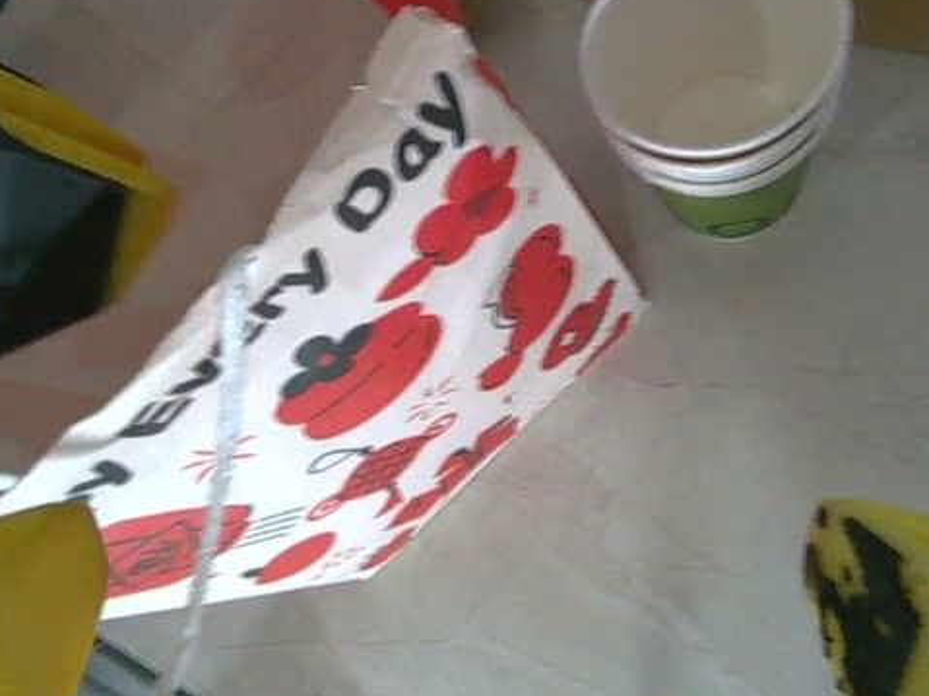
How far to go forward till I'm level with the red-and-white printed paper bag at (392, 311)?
0.116 m
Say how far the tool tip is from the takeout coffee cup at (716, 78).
0.299 m
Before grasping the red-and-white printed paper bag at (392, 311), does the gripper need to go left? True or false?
true
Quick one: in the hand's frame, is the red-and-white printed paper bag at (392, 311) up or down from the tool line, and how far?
down by 0.035 m
